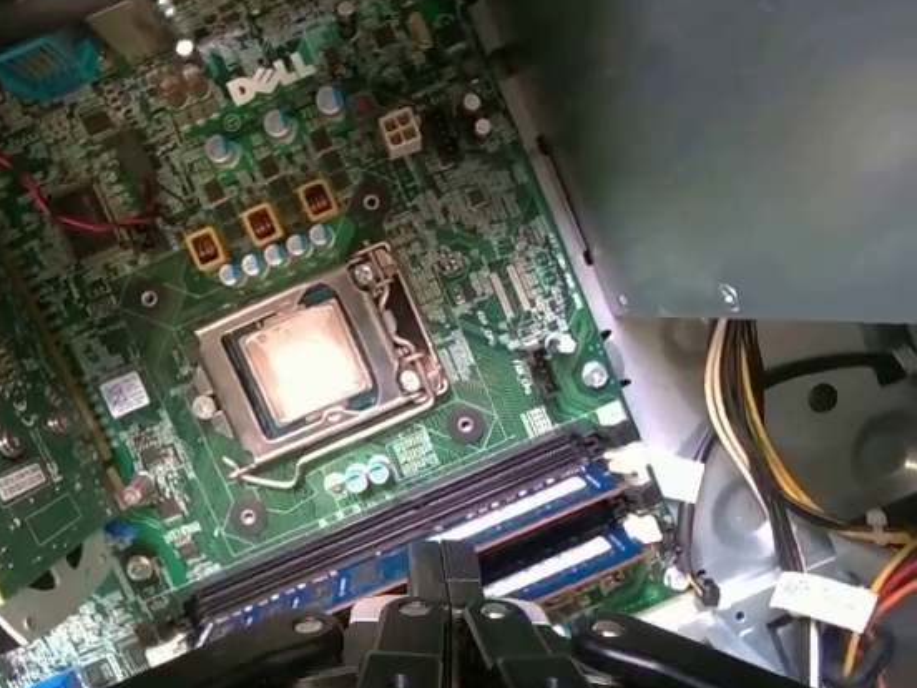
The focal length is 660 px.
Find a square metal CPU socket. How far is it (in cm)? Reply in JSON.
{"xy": [328, 358], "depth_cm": 20.0}
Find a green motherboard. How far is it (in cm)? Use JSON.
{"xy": [309, 167], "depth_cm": 20.2}
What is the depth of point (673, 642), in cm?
10.1
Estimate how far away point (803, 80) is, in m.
0.095
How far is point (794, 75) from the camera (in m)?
0.096
